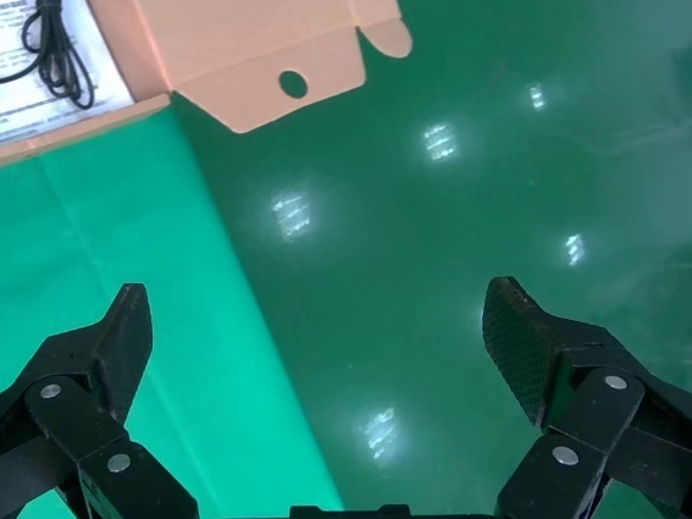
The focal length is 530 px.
1. What's the camera's distance to the spot at x=40, y=31?
[A] 0.474 m
[B] 0.232 m
[C] 0.162 m
[D] 0.332 m
D
2. The spot at x=573, y=358 — depth?
[A] 0.116 m
[B] 0.192 m
A
3. Given the spot at x=664, y=443 and the spot at x=353, y=478, return the one closer to the camera.
[A] the spot at x=664, y=443
[B] the spot at x=353, y=478
A
4. ok so the spot at x=210, y=470 and the spot at x=389, y=25, which one is further away from the camera in this shot
[A] the spot at x=210, y=470
[B] the spot at x=389, y=25
B
